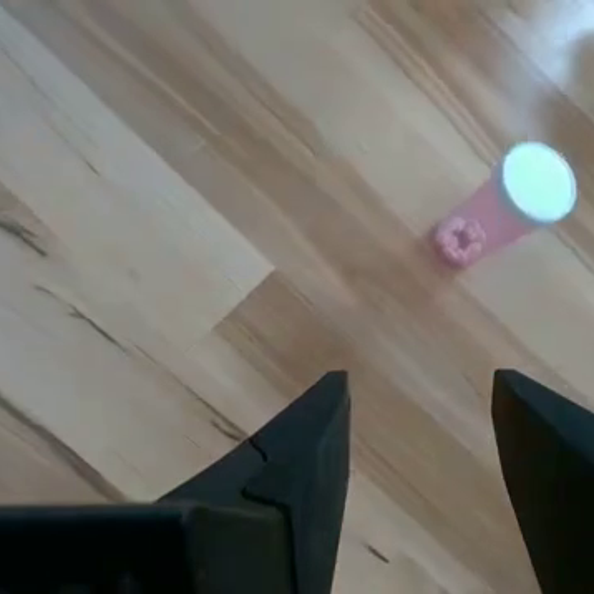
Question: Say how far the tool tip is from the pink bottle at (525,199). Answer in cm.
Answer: 7.9

